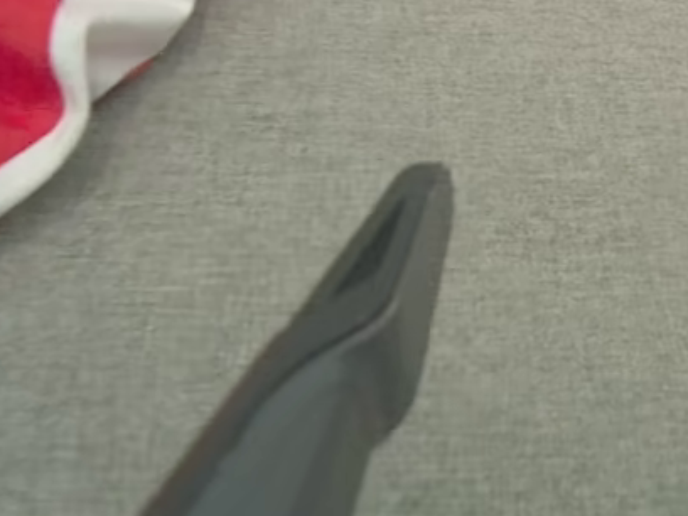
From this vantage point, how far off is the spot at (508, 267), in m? About 0.169 metres
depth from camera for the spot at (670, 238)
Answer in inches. About 6.6 inches
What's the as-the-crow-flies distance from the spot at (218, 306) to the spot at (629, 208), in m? About 0.086 metres
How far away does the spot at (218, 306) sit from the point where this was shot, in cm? About 17.2 centimetres
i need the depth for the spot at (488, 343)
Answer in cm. About 16.1 centimetres
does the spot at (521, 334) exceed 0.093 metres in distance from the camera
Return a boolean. True
